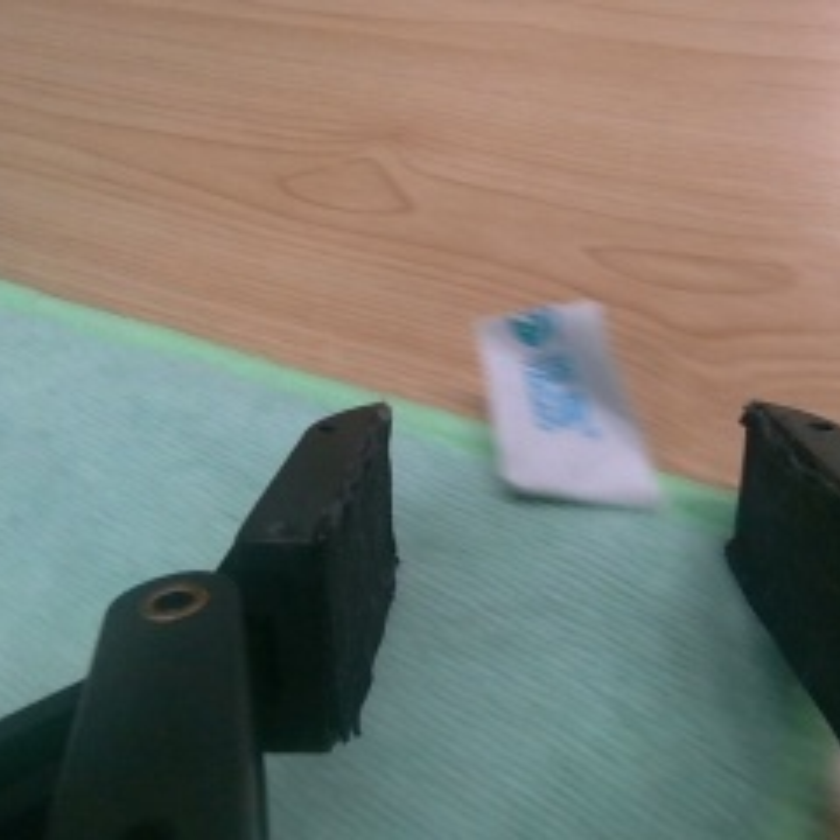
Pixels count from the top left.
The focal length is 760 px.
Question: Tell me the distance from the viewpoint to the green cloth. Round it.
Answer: Approximately 13 centimeters

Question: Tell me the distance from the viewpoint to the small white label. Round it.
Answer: Approximately 12 centimeters

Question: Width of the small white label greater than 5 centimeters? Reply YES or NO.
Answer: NO

